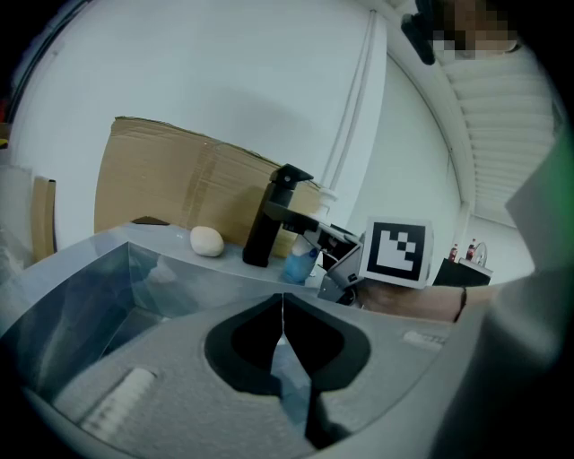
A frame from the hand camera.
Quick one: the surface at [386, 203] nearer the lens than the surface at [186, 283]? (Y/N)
N
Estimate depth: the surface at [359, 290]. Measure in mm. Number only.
148
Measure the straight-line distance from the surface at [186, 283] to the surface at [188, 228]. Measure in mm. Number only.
138
